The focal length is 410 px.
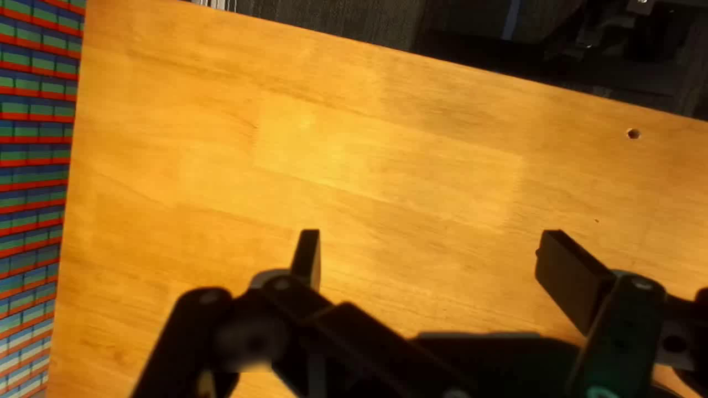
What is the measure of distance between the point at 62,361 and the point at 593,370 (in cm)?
63.5

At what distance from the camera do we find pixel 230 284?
45.6 centimetres

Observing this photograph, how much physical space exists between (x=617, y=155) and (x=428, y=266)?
199 millimetres

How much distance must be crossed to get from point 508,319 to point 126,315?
1.431ft

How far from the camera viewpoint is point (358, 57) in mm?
391

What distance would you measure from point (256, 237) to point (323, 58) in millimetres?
200

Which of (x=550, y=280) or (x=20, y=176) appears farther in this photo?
(x=20, y=176)

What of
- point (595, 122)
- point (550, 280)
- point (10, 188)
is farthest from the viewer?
point (10, 188)

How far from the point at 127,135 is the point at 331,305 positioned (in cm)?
43.7

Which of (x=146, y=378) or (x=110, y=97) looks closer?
(x=146, y=378)

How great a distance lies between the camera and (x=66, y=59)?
42.7 centimetres

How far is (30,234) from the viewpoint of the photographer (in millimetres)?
441

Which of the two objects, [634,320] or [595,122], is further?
[595,122]

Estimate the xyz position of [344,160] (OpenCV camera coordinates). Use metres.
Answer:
(-0.012, -0.041, 0.409)

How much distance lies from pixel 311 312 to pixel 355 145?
1.042ft

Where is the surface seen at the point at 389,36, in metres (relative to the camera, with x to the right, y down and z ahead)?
(0.091, -0.449, 1.108)

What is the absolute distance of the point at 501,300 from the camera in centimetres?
40.4

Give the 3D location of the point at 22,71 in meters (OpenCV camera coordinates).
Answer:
(-0.316, -0.123, 0.385)

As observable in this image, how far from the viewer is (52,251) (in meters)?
0.475

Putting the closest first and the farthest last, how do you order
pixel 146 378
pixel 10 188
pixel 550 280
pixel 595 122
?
pixel 146 378
pixel 550 280
pixel 595 122
pixel 10 188

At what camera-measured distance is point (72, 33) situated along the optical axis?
0.424 meters

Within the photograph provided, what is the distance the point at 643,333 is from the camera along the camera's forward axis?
8.8 centimetres

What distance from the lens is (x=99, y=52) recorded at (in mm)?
438
